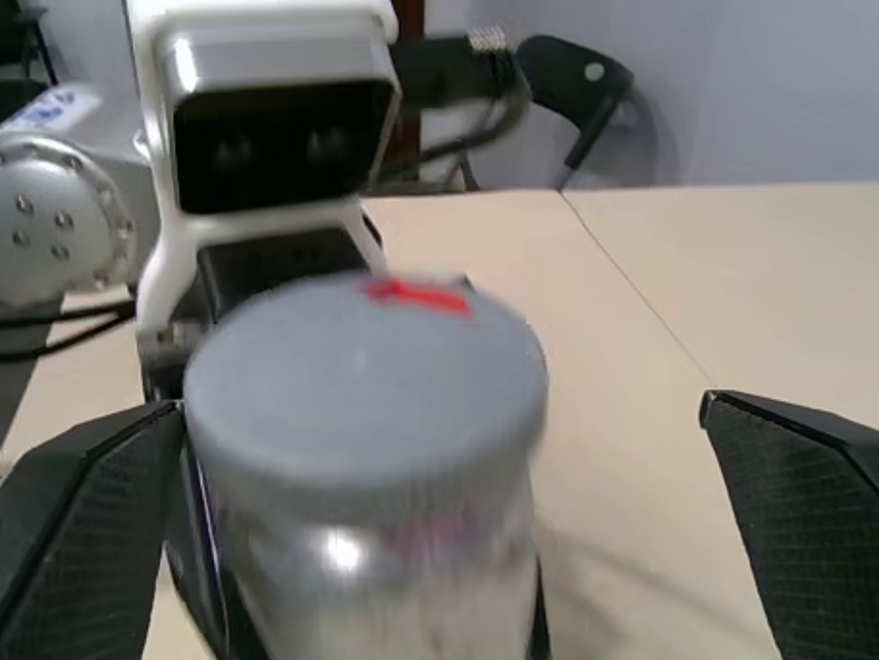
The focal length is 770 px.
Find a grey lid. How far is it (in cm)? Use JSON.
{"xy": [349, 402], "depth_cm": 8.8}
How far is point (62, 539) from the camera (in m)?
0.066
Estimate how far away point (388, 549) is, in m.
0.086
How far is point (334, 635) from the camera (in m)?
0.093
